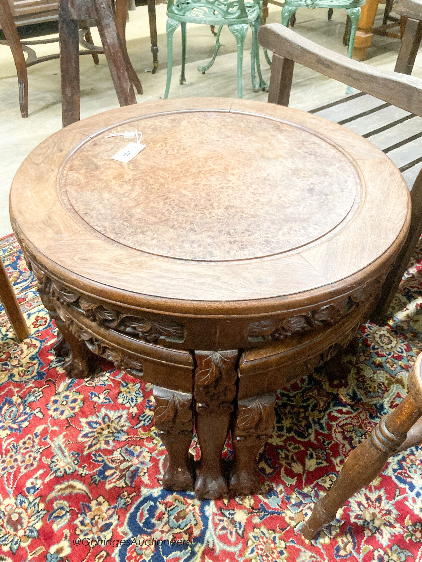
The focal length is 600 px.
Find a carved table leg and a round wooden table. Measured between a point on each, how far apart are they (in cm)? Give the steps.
Carved table leg: pixel (213, 418), depth ~ 107.6 cm
Round wooden table: pixel (210, 261), depth ~ 99.4 cm
Gap in the image plane ~ 27.7 cm
Depth gap = 107.6 - 99.4 = 8.2 cm
Total distance = sqrt(gap in the image plane**2 + depth gap**2) = sqrt(27.7**2 + 8.2**2) = 28.9 cm
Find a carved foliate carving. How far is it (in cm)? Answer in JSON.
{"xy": [107, 314], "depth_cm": 99.3}
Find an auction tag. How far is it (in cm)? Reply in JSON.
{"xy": [128, 152], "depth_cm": 123.5}
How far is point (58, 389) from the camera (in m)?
1.419
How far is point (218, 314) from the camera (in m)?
0.922
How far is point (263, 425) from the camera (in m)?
1.072
